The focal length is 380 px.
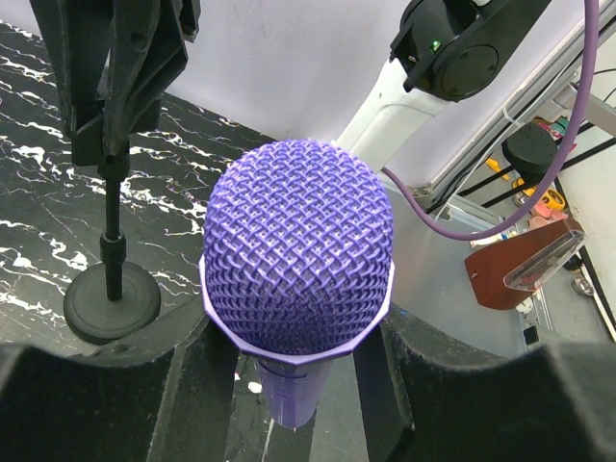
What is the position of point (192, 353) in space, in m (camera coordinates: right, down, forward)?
(-0.022, 0.024, 0.076)

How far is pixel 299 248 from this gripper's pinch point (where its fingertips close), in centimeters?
7.6

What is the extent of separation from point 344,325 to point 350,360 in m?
0.492

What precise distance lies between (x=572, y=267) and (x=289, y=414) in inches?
110.84

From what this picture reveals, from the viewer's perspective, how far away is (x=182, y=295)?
0.509 metres

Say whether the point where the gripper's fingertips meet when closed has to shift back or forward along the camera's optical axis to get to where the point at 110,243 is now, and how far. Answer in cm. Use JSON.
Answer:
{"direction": "forward", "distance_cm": 20.6}

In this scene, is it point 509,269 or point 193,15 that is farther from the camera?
point 509,269

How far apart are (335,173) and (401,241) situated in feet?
2.209

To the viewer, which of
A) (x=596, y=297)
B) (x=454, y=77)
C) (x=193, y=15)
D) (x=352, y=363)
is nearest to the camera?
(x=193, y=15)

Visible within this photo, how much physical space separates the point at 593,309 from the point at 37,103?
9.055 feet

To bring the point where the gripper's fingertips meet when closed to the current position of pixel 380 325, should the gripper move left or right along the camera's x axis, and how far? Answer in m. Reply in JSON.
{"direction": "right", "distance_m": 0.022}

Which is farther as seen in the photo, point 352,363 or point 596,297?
point 596,297

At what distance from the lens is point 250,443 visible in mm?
437

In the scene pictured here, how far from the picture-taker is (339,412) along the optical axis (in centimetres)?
49.4

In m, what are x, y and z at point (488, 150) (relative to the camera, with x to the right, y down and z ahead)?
(0.355, -0.158, 0.708)

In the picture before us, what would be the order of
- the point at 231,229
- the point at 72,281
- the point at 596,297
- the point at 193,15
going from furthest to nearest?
the point at 596,297 > the point at 72,281 > the point at 193,15 > the point at 231,229

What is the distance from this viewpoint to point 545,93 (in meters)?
0.615

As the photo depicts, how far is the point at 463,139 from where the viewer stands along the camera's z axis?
0.736 meters

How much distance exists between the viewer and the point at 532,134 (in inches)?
66.76

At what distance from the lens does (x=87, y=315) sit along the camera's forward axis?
1.454 ft

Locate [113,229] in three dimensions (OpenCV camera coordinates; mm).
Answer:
(-172, -4, 342)

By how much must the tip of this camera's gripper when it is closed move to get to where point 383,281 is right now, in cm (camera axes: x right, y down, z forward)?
(2.1, -0.7, -6.1)

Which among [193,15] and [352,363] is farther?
[352,363]

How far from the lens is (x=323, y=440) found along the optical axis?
1.533 ft

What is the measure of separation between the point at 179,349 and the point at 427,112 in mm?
368

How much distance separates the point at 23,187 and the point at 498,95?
768mm

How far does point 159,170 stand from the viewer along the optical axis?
616 mm
